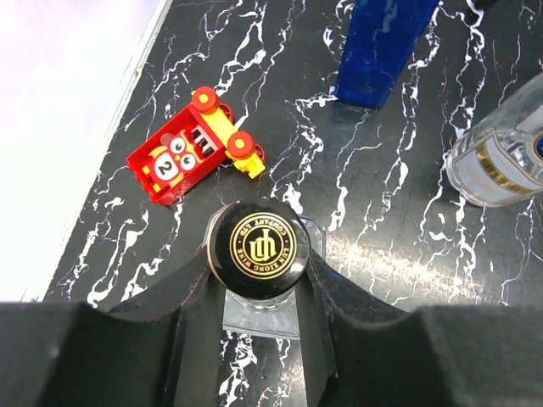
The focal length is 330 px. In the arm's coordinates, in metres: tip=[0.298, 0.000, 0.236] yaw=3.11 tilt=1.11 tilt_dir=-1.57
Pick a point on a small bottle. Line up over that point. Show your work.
Small bottle: pixel (260, 246)
Where the gripper would land: (261, 246)
Offset right in the picture ≈ 0.002 m
Offset up in the picture ≈ -0.004 m
Picture right, in the arm's axes = (cos(yaw), sin(yaw)) = (cos(3.11), sin(3.11)) = (-1.000, 0.032)
Picture up, in the arm's axes = (-sin(yaw), cos(yaw)) = (-0.032, -1.000)
Move = offset right · picture right + offset up · picture up = 0.002 · (-1.000, 0.032) + (-0.004) · (-0.032, -1.000) = (-0.002, 0.004) m
Target = tip + move = (0.298, 0.000) + (-0.002, 0.004) = (0.296, 0.004) m
Distance to move = √((-0.002)² + 0.004²) = 0.004 m
Lined up to begin with (within 0.02 m)? 0.004 < 0.02, so yes
